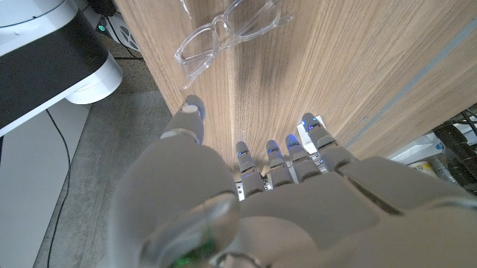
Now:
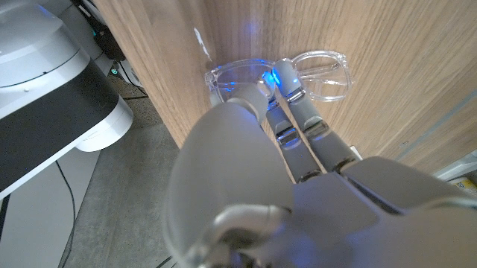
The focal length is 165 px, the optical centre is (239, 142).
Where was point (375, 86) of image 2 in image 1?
[333, 59]
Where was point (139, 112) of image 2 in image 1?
[128, 75]
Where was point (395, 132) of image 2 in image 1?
[355, 105]
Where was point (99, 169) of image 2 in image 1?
[88, 130]
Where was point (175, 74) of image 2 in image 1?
[160, 27]
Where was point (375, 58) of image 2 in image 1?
[331, 32]
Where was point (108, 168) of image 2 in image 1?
[97, 130]
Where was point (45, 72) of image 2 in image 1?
[34, 17]
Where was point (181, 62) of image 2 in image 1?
[165, 16]
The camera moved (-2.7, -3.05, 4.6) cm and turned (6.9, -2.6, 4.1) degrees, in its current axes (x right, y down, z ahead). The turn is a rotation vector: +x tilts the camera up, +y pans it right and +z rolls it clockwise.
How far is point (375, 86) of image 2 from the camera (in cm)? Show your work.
Same point in image 1: (333, 59)
Lens distortion: small, but non-square pixels can throw off triangulation
Depth ~ 21.4 cm
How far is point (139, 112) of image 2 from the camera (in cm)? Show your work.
Same point in image 1: (128, 75)
Lens distortion: small, but non-square pixels can throw off triangulation
Depth ~ 124.2 cm
